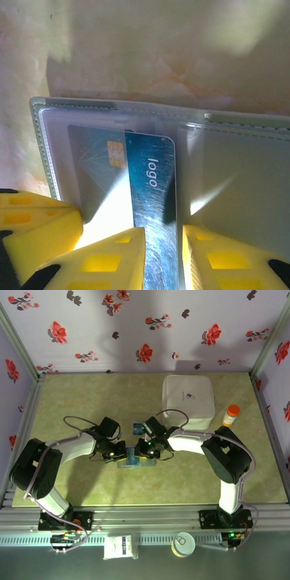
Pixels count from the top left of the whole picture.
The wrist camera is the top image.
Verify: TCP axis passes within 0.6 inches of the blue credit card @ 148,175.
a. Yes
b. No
b.

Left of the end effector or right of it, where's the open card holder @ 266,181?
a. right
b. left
a.

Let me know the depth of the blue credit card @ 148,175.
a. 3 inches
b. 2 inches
a.

